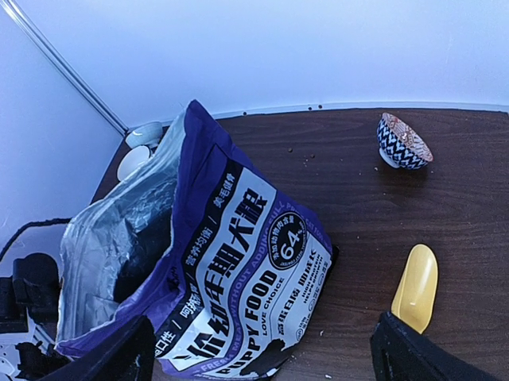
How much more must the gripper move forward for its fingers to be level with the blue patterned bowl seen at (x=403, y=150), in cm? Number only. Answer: 30
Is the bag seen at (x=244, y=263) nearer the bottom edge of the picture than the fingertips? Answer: no
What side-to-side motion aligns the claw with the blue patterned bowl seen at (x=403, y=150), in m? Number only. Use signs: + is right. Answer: 0.22
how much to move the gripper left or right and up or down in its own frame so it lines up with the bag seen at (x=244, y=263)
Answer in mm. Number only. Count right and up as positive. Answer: (-14, -70)
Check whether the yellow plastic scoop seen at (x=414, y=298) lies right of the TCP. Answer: yes
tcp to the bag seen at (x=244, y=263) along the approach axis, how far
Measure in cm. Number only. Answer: 13
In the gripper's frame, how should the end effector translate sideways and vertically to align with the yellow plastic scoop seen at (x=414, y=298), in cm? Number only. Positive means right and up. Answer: (21, -17)
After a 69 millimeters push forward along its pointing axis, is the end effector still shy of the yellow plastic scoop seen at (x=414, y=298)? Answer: yes
